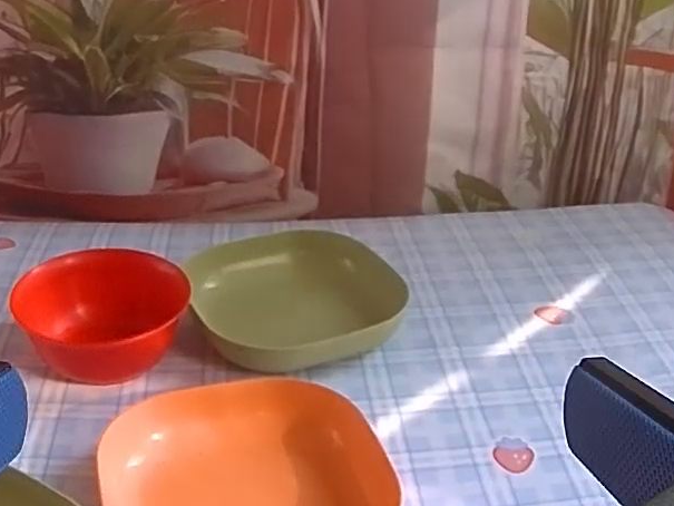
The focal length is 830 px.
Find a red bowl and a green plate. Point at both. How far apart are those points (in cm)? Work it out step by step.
Red bowl: pixel (100, 314), depth ≈ 56.1 cm
Green plate: pixel (286, 299), depth ≈ 60.8 cm
Offset across the image ≈ 12.9 cm
Depth offset = 60.8 - 56.1 = 4.7 cm
Straight-line distance = sqrt(offset across the image^2 + depth offset^2) = sqrt(12.9^2 + 4.7^2) = 13.7 cm
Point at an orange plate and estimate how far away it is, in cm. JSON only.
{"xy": [262, 485], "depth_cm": 43.5}
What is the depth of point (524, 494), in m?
0.430
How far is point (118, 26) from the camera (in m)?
0.774
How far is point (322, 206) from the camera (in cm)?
88.7
